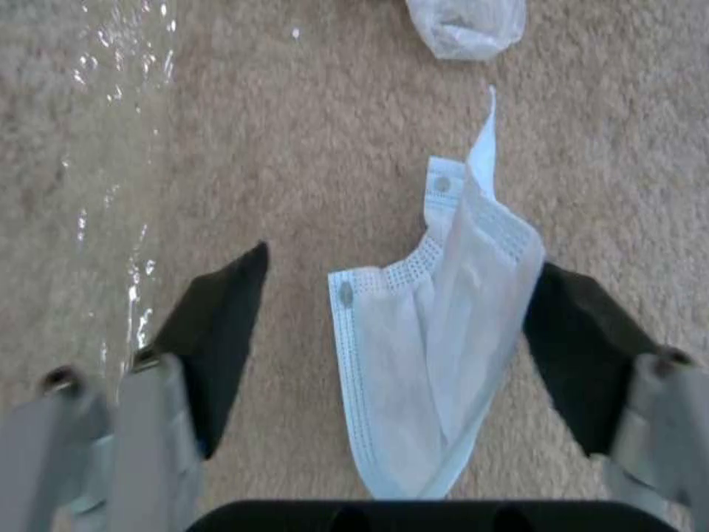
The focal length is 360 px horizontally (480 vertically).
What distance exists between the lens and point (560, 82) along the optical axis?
18.7 centimetres

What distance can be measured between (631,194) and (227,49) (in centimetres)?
21.0

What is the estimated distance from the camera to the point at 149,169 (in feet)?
0.509

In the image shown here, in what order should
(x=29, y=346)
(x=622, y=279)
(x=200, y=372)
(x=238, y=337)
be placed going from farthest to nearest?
(x=622, y=279), (x=29, y=346), (x=238, y=337), (x=200, y=372)

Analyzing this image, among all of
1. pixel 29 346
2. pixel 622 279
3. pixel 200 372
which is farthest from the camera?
pixel 622 279

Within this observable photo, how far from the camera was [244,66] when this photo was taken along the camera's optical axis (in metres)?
0.165

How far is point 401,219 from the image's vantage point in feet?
0.554

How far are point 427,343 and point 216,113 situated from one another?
12.2 cm

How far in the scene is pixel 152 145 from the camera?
0.156 metres

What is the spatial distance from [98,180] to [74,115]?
0.024 m

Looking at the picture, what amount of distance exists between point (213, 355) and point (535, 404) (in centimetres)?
14.8

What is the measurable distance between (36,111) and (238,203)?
88 mm

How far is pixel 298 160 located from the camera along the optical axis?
0.165m

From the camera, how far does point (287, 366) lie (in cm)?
15.5

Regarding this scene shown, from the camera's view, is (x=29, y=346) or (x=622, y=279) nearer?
(x=29, y=346)

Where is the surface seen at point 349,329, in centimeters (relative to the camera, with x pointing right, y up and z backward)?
(-0.3, -2.0, -15.9)

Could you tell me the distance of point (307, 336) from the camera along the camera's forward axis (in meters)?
0.157

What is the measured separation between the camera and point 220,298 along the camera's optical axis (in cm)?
9.1

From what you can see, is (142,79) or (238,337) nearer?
(238,337)

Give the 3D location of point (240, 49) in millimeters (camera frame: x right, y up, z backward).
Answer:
(-54, 76, -166)

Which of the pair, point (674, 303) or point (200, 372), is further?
point (674, 303)

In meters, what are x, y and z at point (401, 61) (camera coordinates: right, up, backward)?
(0.022, 0.076, -0.176)

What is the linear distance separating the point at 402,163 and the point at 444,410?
0.282 ft
